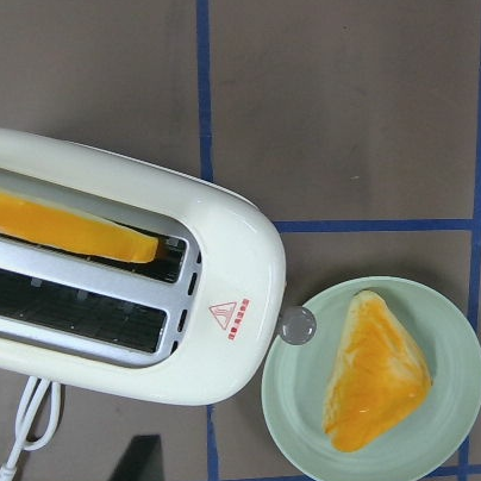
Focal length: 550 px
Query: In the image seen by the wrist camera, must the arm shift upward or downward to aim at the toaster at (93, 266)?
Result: up
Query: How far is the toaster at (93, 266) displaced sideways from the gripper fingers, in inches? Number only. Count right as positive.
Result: -4.7
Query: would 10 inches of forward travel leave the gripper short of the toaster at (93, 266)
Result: no
